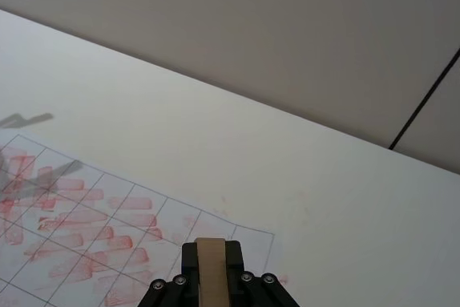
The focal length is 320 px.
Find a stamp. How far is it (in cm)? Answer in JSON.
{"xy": [211, 276], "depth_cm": 15.3}
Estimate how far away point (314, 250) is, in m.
0.262
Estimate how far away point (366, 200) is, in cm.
30.4
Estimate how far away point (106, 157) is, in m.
0.294
